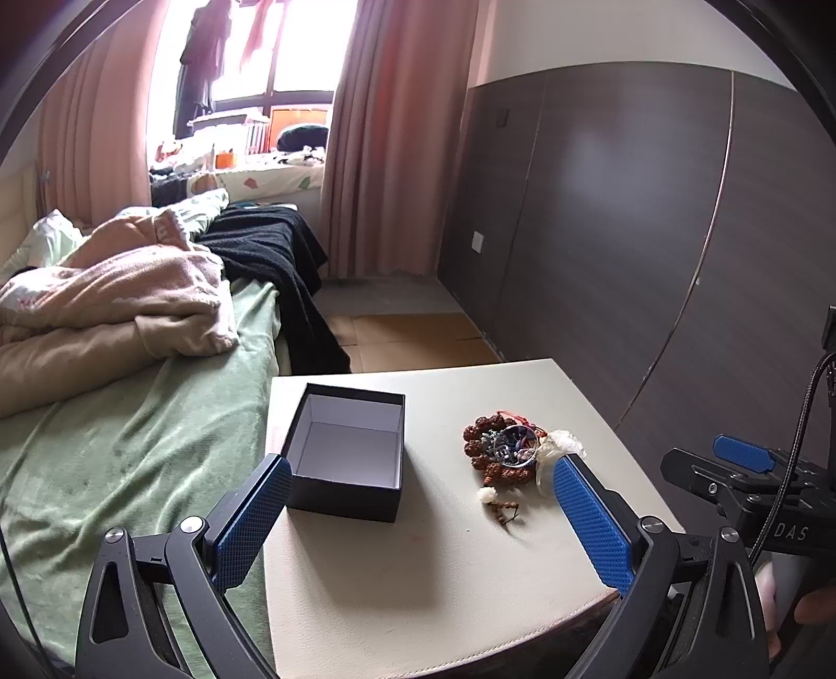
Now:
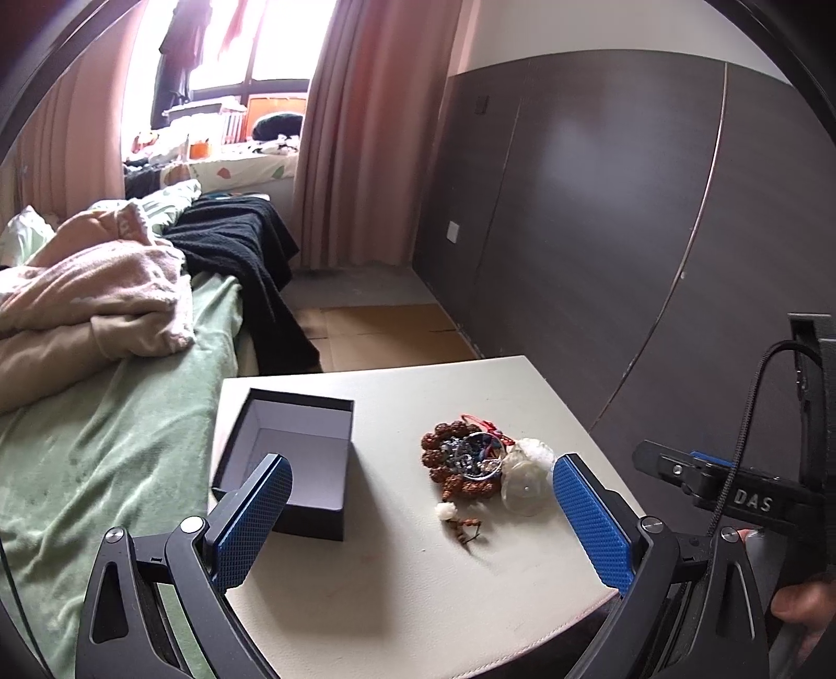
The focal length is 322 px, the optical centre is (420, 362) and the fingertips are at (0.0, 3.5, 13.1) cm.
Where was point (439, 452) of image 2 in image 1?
[480, 442]
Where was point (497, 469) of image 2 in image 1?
[532, 457]
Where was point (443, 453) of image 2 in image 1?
[483, 443]
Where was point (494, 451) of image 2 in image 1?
[529, 442]
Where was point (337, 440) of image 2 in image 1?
[385, 432]
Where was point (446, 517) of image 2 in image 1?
[487, 501]
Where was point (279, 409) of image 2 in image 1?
[334, 403]
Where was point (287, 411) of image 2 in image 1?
[341, 405]
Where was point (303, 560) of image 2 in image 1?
[357, 540]
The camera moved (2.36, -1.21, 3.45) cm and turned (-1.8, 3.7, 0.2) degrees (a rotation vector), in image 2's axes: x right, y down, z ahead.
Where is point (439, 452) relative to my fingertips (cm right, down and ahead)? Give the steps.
Same point in image 1: (480, 442)
Lens distortion: too large to triangulate
Depth by eye ≈ 30.9 cm
Right of the camera ≈ 1.9 cm
Down from the camera ≈ 8.8 cm
Offset = (right, down, depth) - fingertips = (1.9, 8.8, 30.9) - (0.0, 3.5, 13.1) = (1.9, 5.3, 17.8) cm
Is that point where the fingertips would close? no
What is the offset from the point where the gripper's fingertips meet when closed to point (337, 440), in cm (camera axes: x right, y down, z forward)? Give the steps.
Same point in image 1: (385, 432)
Lens distortion: too large to triangulate
Depth by eye ≈ 31.0 cm
Right of the camera ≈ -8.4 cm
Down from the camera ≈ 7.8 cm
Offset = (right, down, depth) - fingertips = (-8.4, 7.8, 31.0) - (0.0, 3.5, 13.1) = (-8.4, 4.3, 17.9) cm
Is that point where the fingertips would close? no
